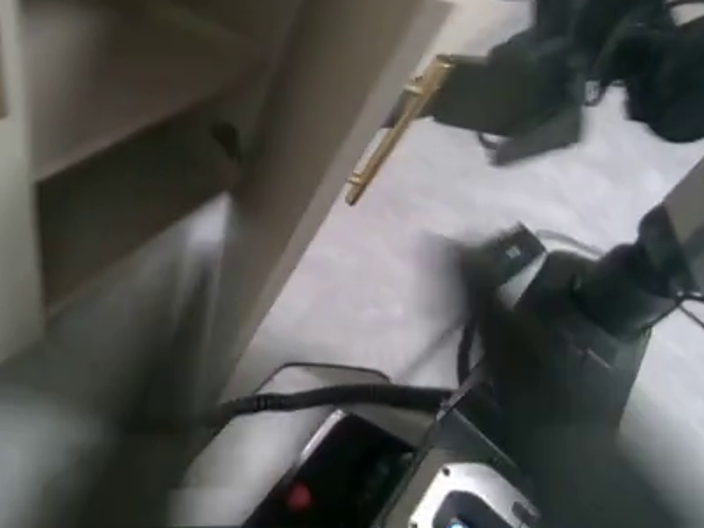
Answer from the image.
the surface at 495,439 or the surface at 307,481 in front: the surface at 495,439
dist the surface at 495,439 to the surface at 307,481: 24.6 cm
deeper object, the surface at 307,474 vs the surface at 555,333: the surface at 307,474
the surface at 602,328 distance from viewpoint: 59.5 cm
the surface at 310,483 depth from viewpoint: 67.6 cm
